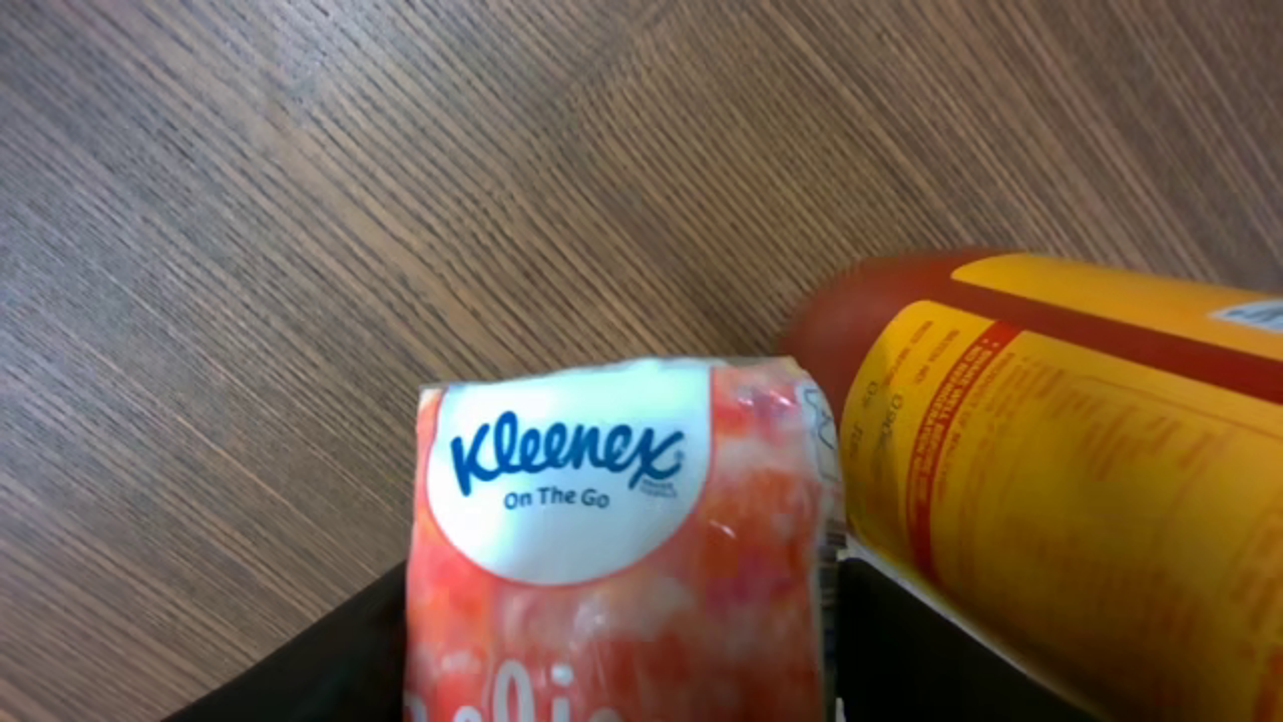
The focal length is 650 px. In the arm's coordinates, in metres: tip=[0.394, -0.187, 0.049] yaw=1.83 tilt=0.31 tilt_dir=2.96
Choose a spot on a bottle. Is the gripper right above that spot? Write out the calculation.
Bottle: at (1053, 390)
Where the gripper would land: (637, 592)
Offset right in the picture ≈ 0.048 m
Offset up in the picture ≈ 0.034 m
Picture right, in the arm's axes = (cos(yaw), sin(yaw)) = (cos(1.83), sin(1.83)) = (-0.256, 0.967)
Picture up, in the arm's axes = (-sin(yaw), cos(yaw)) = (-0.967, -0.256)
Move = offset right × picture right + offset up × picture up = 0.048 × (-0.256, 0.967) + 0.034 × (-0.967, -0.256) = (-0.045, 0.038) m
Goal = tip + move = (0.394, -0.187) + (-0.045, 0.038) = (0.349, -0.149) m
Distance to move = √((-0.045)² + 0.038²) = 0.059 m
Lined up (within 0.02 m)? 0.059 ≥ 0.02, so no
